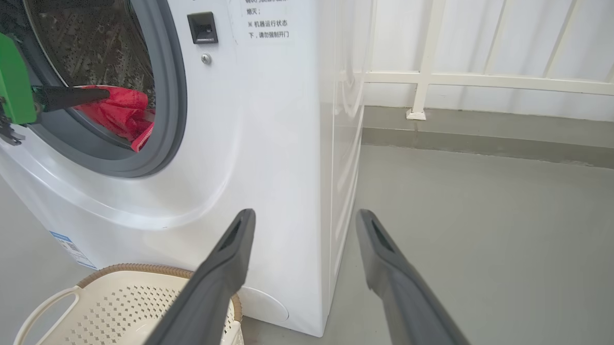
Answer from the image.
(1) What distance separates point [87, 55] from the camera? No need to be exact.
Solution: Approx. 0.51 metres
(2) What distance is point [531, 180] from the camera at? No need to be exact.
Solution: Approx. 0.80 metres
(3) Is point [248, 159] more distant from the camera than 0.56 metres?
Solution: No
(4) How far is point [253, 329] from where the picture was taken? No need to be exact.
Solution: Approx. 0.43 metres
